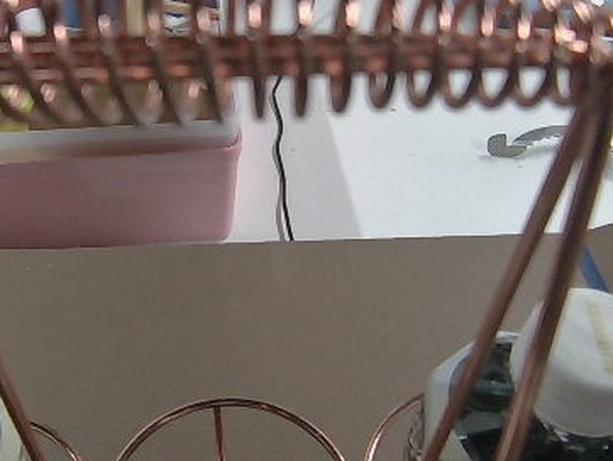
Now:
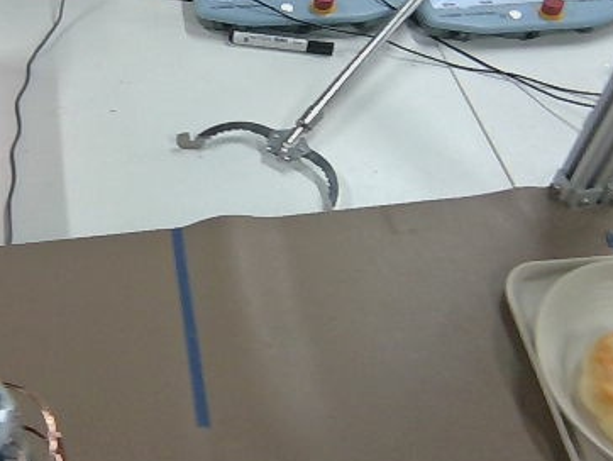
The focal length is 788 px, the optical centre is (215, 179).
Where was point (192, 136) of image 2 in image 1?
[509, 139]
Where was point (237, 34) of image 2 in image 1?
hidden
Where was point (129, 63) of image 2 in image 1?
hidden
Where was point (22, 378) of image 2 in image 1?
[397, 423]
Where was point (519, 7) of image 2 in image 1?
out of view
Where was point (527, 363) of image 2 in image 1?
out of view
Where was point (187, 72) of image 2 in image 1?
hidden
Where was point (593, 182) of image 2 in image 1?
out of view
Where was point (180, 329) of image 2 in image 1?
out of view
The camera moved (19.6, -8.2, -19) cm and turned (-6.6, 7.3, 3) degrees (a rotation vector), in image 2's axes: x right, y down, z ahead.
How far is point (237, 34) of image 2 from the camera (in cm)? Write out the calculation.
Match in image 1: hidden, so can't triangulate
Depth ≈ 105.9 cm
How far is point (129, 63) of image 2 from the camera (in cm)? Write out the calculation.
Match in image 1: hidden, so can't triangulate
Depth ≈ 103.5 cm
